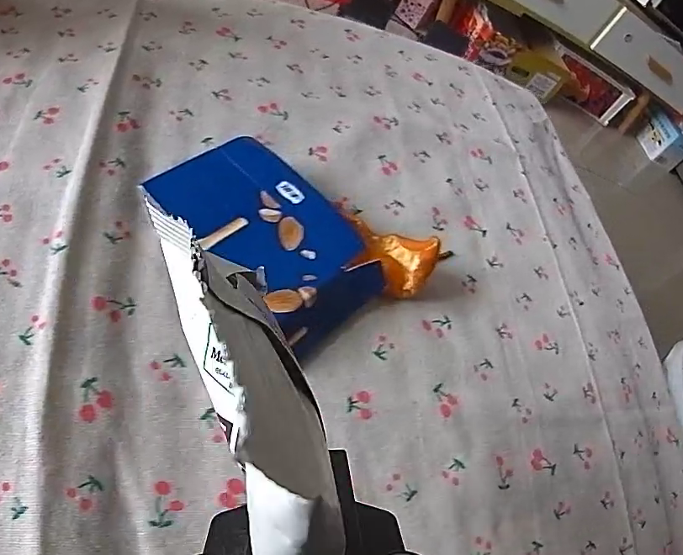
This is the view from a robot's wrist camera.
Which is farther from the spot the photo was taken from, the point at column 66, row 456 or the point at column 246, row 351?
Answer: The point at column 66, row 456
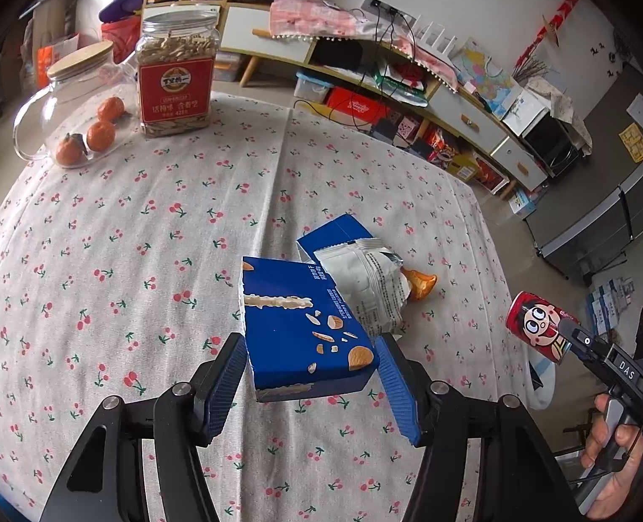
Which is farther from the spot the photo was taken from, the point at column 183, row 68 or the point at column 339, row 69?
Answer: The point at column 339, row 69
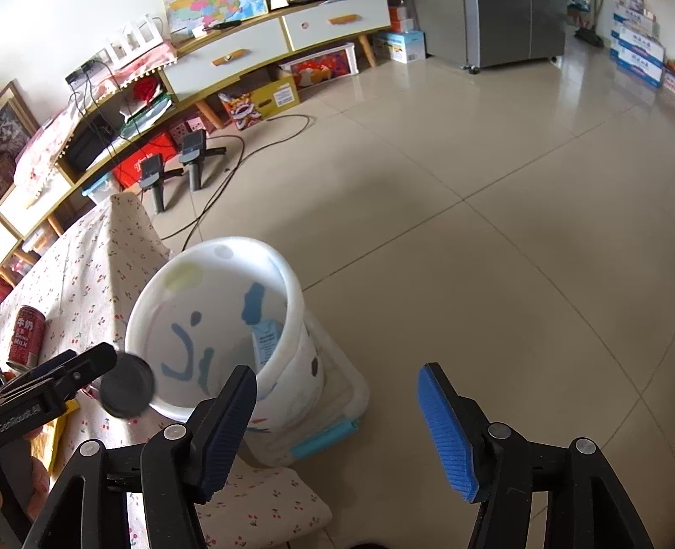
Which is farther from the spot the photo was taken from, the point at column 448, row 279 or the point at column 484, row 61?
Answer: The point at column 484, row 61
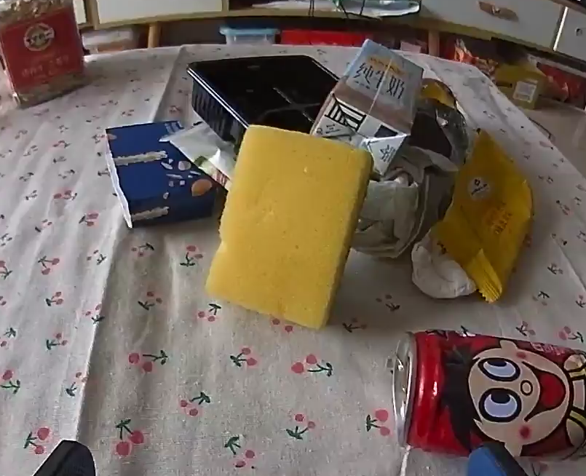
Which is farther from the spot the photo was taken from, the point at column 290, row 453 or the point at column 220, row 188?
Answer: The point at column 220, row 188
